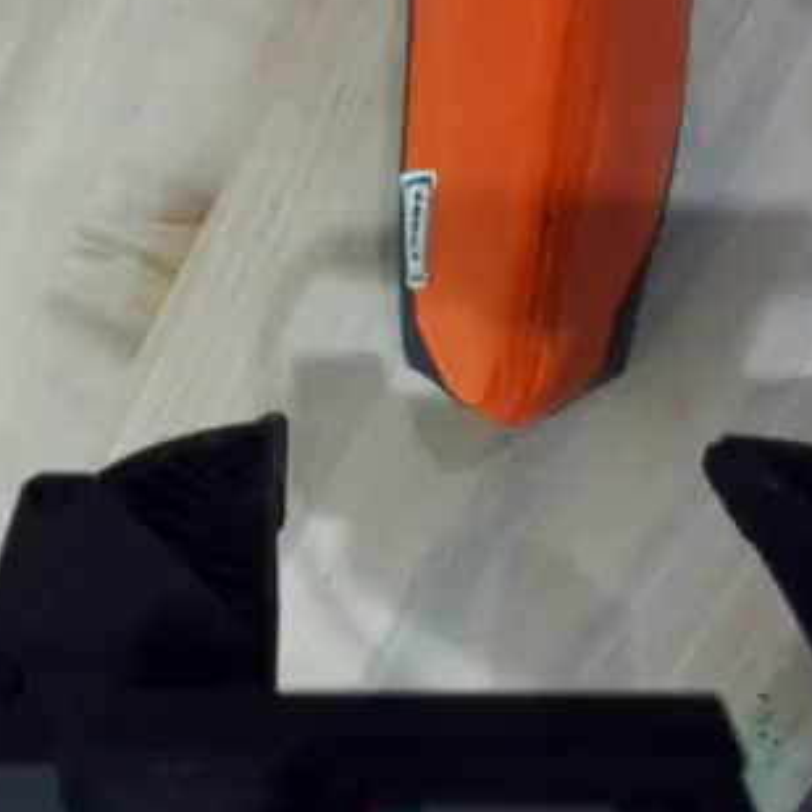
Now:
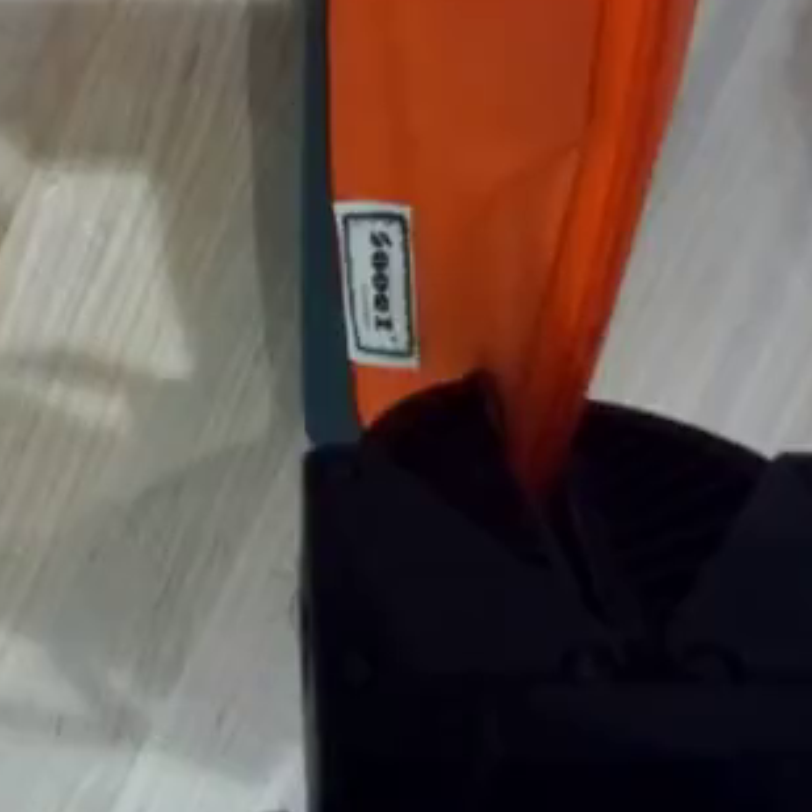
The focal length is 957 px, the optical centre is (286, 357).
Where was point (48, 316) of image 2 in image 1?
[232, 266]
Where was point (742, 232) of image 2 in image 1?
[798, 226]
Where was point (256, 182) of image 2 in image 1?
[378, 177]
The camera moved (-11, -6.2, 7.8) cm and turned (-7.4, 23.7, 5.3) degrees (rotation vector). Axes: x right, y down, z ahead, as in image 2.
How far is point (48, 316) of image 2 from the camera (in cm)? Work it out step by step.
In image 1: (232, 266)
Lens distortion: small
Corrected for the turn = (232, 266) rotated by (7.4, -23.7, -5.3) degrees = (-223, 145)
Disparity in x = -223 - 48 = -271 px
Pixels from centre = -223 - 286 = -509 px
Depth = (focal length · move right - pixels from centre · move ahead) / disparity = (957 · (-11) - (-509) · 7.8) / (-271) = (-10527 - (-3970.2)) / (-271) = -6556.8 / (-271) = 24.2 cm
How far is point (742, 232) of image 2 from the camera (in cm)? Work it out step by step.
In image 1: (798, 226)
Lens distortion: small
Corrected for the turn = (798, 226) rotated by (7.4, -23.7, -5.3) degrees = (350, 93)
Disparity in x = 350 - 742 = -392 px
Pixels from centre = 350 - 286 = 64 px
Depth = (focal length · move right - pixels from centre · move ahead) / disparity = (957 · (-11) - 64 · 7.8) / (-392) = (-10527 - 499.2) / (-392) = -11026.2 / (-392) = 28.1 cm
